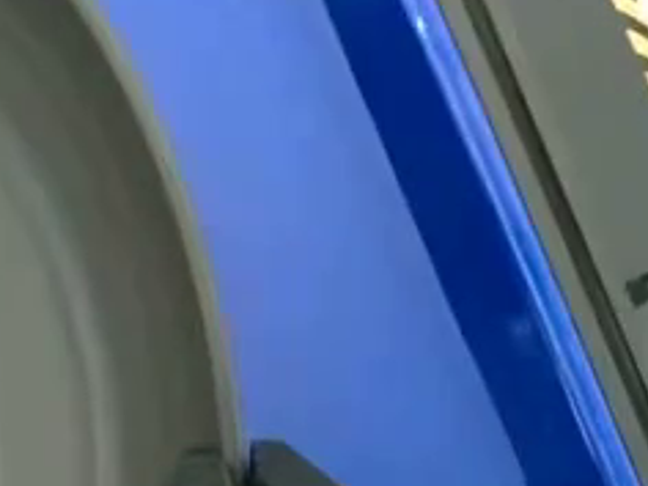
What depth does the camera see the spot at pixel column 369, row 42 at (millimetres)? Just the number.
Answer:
272
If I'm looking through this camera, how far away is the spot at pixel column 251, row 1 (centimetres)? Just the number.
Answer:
27.1
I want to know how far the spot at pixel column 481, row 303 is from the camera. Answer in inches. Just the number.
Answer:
10.6
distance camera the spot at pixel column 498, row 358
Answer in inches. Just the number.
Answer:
10.7
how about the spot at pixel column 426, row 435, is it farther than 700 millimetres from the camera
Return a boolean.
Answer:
false
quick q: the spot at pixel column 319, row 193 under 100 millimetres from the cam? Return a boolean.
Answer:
false
